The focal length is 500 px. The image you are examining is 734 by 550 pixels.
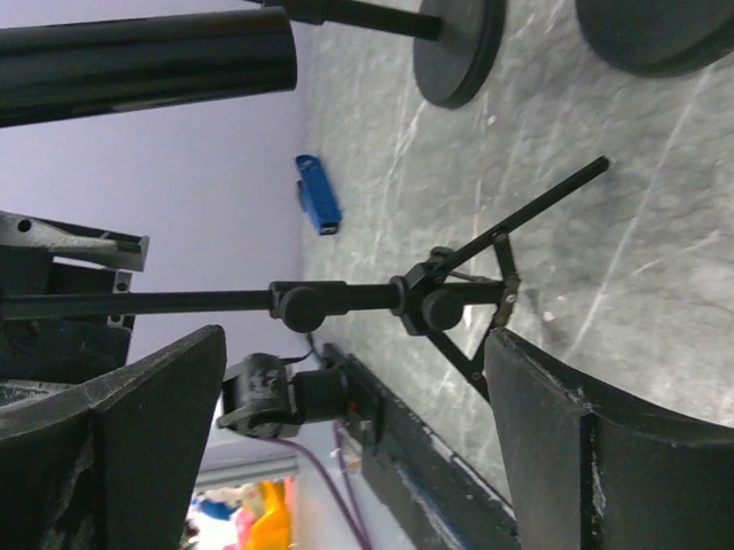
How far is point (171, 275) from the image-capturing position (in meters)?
0.789

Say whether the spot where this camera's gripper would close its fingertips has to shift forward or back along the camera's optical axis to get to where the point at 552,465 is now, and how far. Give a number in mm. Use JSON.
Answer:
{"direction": "back", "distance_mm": 58}

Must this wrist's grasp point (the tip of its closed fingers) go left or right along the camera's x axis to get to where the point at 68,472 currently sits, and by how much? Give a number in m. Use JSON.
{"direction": "left", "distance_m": 0.040}

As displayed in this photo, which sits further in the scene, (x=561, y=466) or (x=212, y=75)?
(x=212, y=75)

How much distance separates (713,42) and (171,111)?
0.722 metres

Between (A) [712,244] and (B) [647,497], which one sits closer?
(B) [647,497]

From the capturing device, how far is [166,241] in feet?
2.555

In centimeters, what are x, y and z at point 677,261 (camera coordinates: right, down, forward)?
(13.8, -0.6, 21.7)

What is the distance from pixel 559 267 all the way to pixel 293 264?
62.2cm

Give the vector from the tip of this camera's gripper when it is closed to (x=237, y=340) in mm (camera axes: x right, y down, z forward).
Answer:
(-217, 95, 706)

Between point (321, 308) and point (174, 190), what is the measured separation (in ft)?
1.998

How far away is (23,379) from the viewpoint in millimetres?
257

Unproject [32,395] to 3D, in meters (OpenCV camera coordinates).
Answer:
(-0.167, 0.060, 0.249)

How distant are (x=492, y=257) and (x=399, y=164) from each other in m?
0.176

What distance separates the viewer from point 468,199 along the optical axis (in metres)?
0.372

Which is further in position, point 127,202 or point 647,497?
point 127,202

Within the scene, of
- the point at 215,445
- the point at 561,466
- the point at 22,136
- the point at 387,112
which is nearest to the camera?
the point at 561,466

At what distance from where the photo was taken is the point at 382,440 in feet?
1.724

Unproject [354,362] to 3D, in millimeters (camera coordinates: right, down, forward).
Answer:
(-14, 106, 604)

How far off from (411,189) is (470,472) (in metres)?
0.247

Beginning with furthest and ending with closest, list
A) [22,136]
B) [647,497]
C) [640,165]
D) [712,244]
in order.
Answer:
1. [22,136]
2. [640,165]
3. [712,244]
4. [647,497]

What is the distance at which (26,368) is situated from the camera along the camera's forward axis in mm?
258

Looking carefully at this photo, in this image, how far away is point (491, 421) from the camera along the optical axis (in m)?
0.351

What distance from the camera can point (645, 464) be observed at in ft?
0.196

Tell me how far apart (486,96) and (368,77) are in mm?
240

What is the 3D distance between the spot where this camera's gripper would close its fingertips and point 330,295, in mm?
104

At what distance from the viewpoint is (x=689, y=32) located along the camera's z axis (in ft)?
0.647
